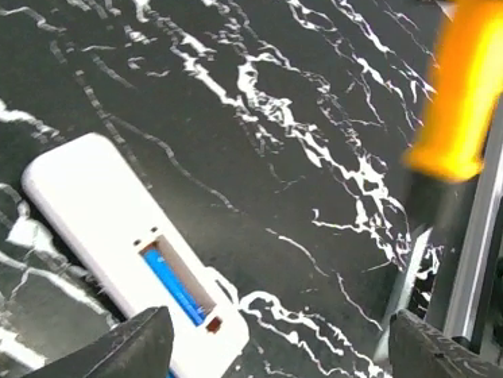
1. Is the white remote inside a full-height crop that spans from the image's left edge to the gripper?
yes
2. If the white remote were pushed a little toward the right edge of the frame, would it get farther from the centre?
no
